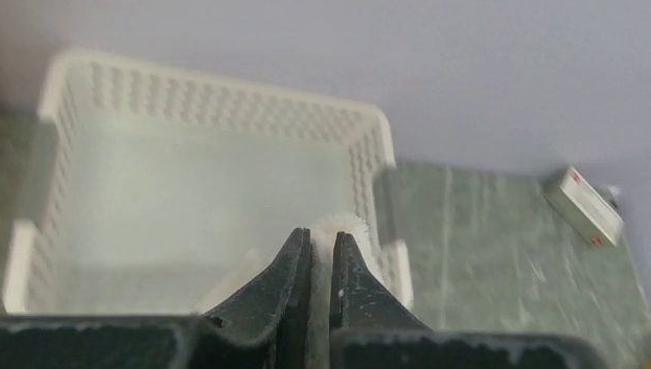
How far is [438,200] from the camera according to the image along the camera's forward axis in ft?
1.828

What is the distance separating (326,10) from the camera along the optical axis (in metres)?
0.338

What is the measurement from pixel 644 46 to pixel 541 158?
0.220 metres

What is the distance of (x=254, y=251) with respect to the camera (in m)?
0.436

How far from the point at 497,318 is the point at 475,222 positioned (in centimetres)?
12.0

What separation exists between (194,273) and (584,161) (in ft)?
1.768

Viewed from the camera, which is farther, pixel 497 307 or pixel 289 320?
pixel 497 307

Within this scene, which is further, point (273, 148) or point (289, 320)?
point (273, 148)

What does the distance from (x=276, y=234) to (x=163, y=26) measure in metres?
0.213

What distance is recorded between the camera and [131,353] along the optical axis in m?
0.033

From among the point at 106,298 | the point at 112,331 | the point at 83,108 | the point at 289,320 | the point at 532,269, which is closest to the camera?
the point at 112,331

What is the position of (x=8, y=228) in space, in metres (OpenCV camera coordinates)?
(-0.253, 0.035, 0.370)

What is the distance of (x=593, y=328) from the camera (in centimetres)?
57.5

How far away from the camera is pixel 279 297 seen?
0.091 metres

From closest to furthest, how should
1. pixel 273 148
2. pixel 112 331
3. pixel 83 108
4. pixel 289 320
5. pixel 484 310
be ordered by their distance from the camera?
pixel 112 331 → pixel 289 320 → pixel 83 108 → pixel 273 148 → pixel 484 310

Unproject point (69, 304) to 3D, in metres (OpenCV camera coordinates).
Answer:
(-0.201, 0.094, 0.361)

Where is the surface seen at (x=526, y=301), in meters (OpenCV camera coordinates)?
(0.251, 0.146, 0.549)

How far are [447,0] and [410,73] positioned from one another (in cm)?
8.8

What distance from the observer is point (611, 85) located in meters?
0.449

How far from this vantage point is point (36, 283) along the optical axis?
307mm

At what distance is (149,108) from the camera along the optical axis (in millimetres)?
419

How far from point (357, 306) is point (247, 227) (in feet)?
1.207

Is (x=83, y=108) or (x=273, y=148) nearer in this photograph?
(x=83, y=108)
